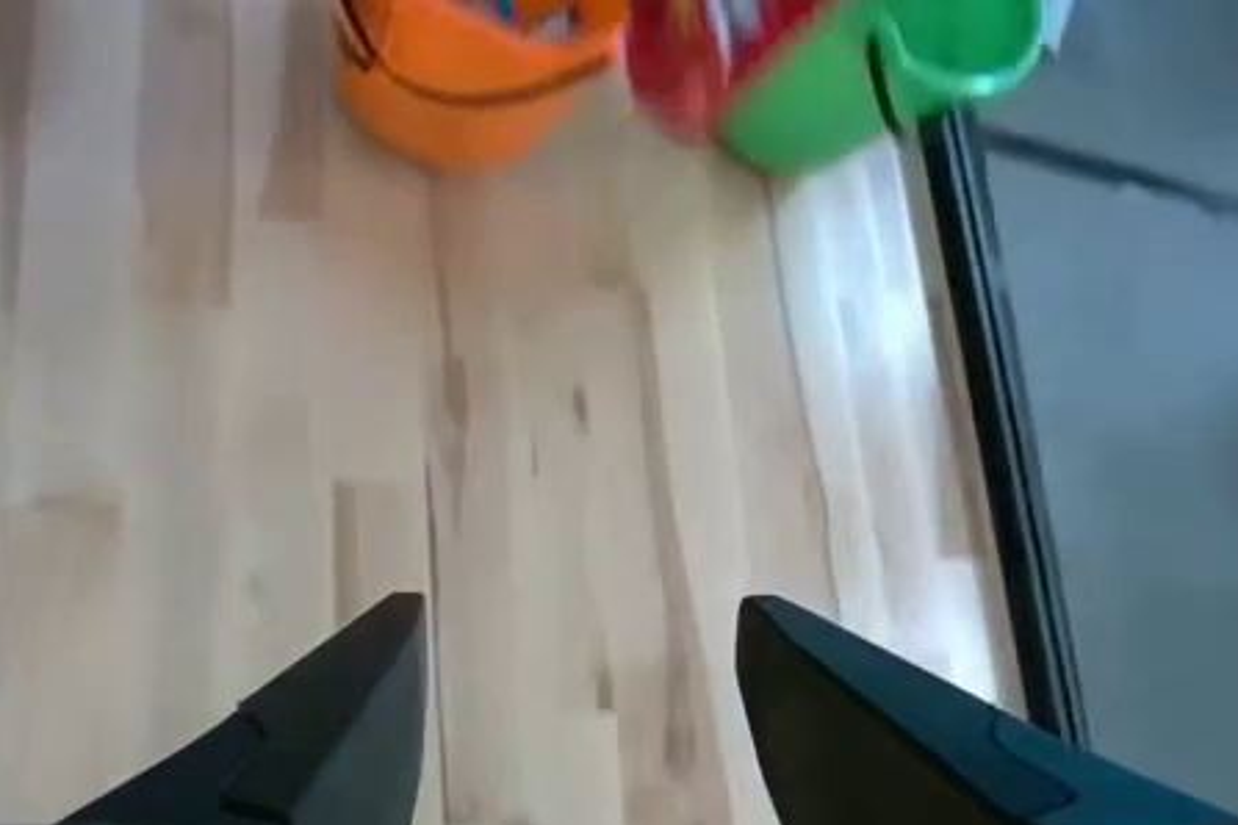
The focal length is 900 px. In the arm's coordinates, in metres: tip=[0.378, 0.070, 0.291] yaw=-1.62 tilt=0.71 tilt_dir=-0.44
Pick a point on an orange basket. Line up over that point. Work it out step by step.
Orange basket: pixel (458, 87)
Spot straight below the gripper: (328, 727)
Gap right in the picture: about 0.022 m
Gap up in the picture: about 0.244 m
Picture right, in the arm's axes = (cos(yaw), sin(yaw)) = (cos(-1.62), sin(-1.62)) = (-0.049, -0.999)
Picture up, in the arm's axes = (-sin(yaw), cos(yaw)) = (0.999, -0.049)
Move = gap right * picture right + gap up * picture up = 0.022 * (-0.049, -0.999) + 0.244 * (0.999, -0.049) = (0.243, -0.034) m
Goal = tip + move = (0.378, 0.070) + (0.243, -0.034) = (0.621, 0.036) m
Distance to move = sqrt(0.243^2 + (-0.034)^2) = 0.245 m
Lined up before moving (within 0.02 m)? 0.245 >= 0.02, so no
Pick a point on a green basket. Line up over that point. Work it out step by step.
Green basket: pixel (895, 59)
Spot straight below the gripper: (328, 727)
Gap right in the picture: about 0.223 m
Gap up in the picture: about 0.297 m
Picture right, in the arm's axes = (cos(yaw), sin(yaw)) = (cos(-1.62), sin(-1.62)) = (-0.049, -0.999)
Picture up, in the arm's axes = (-sin(yaw), cos(yaw)) = (0.999, -0.049)
Move = gap right * picture right + gap up * picture up = 0.223 * (-0.049, -0.999) + 0.297 * (0.999, -0.049) = (0.286, -0.237) m
Goal = tip + move = (0.378, 0.070) + (0.286, -0.237) = (0.664, -0.167) m
Distance to move = sqrt(0.286^2 + (-0.237)^2) = 0.371 m
Lined up before moving (within 0.02 m)? 0.371 >= 0.02, so no
